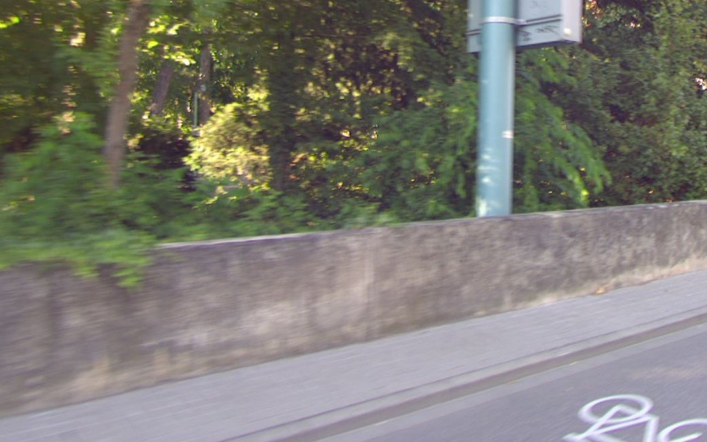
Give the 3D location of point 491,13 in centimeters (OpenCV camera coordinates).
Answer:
(130, -188, 609)

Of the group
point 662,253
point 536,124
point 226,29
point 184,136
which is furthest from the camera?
point 184,136

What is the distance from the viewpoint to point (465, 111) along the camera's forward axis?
7246 mm

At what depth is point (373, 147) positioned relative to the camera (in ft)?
27.7

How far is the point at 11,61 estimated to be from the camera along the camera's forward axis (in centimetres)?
740

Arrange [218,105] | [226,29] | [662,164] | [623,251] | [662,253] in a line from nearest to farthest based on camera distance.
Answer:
1. [623,251]
2. [662,253]
3. [662,164]
4. [226,29]
5. [218,105]

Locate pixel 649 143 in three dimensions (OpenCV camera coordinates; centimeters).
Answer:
(415, -102, 897)

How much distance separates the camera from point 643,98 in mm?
9230

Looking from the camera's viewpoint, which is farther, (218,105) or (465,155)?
(218,105)

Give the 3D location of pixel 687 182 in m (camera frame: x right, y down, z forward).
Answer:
(5.02, -0.54, 9.59)

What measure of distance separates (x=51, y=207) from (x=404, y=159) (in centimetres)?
346

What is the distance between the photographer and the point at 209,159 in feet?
43.6

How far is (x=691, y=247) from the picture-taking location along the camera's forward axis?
7448mm

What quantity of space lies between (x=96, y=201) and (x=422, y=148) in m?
3.43

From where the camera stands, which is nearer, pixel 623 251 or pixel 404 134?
pixel 623 251

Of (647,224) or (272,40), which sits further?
(272,40)

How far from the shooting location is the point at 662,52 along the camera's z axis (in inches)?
378

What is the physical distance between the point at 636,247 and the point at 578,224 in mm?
1053

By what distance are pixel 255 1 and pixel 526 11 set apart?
13.4ft

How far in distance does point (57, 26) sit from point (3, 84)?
1778mm

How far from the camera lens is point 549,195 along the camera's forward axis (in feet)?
29.2

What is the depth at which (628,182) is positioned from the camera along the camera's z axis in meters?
9.04

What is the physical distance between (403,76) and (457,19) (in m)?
1.28
